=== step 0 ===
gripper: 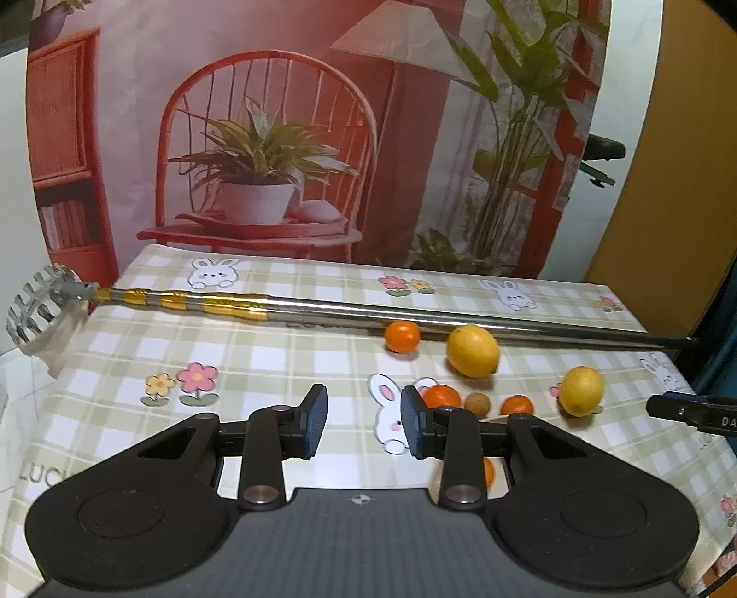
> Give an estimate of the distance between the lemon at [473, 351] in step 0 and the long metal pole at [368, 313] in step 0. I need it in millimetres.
117 mm
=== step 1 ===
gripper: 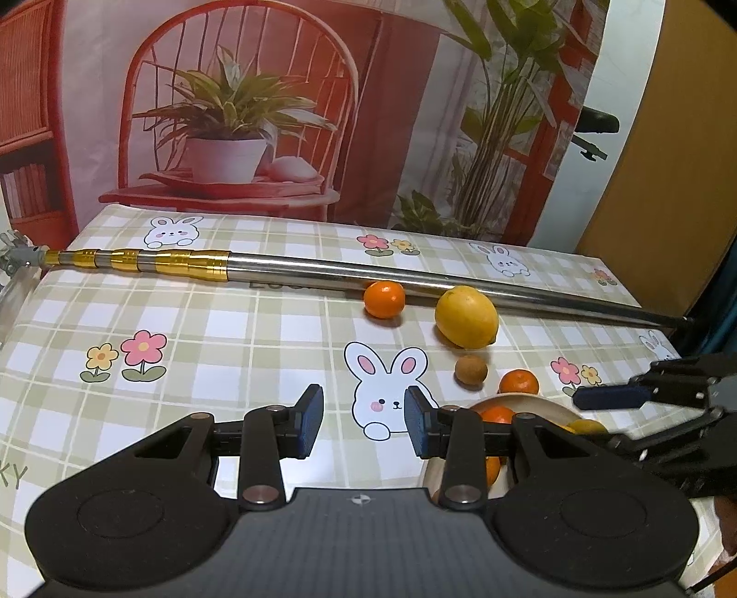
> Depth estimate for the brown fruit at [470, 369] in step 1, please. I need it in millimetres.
260 mm
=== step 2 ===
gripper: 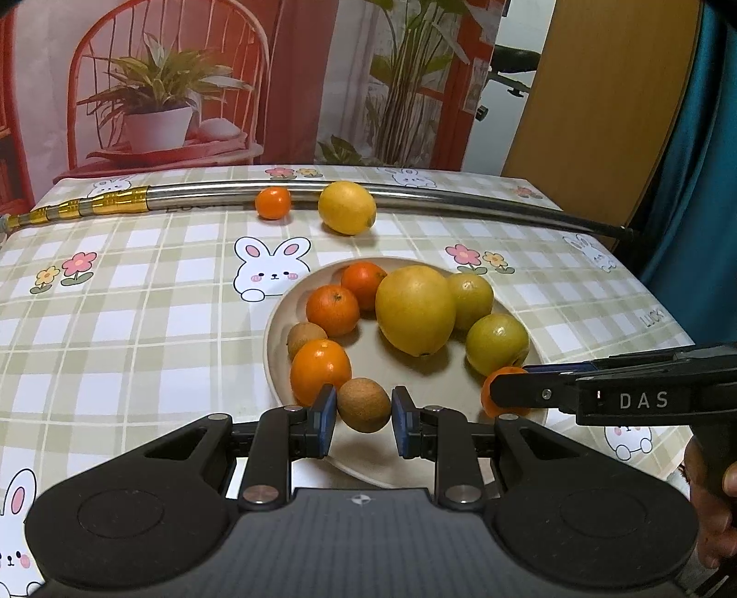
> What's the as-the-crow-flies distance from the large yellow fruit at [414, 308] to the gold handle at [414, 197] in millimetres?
224 mm
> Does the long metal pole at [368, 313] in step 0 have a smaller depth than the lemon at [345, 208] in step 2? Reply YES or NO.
NO
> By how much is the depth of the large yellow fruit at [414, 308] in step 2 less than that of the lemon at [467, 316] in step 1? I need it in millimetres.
74 mm
